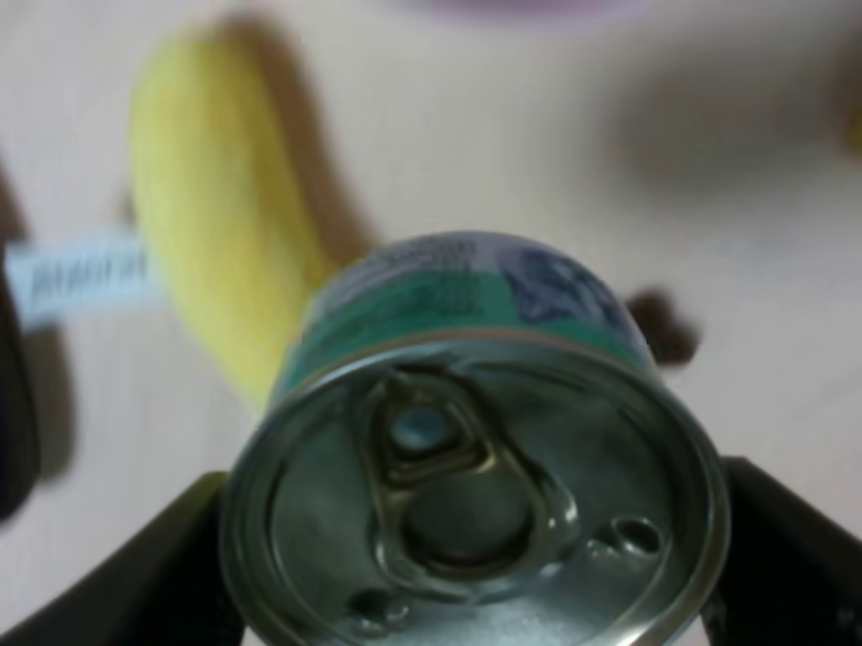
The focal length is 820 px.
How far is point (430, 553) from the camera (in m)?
0.10
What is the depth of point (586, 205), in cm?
23.8
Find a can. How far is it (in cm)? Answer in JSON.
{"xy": [474, 467], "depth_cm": 9.3}
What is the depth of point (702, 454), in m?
0.09
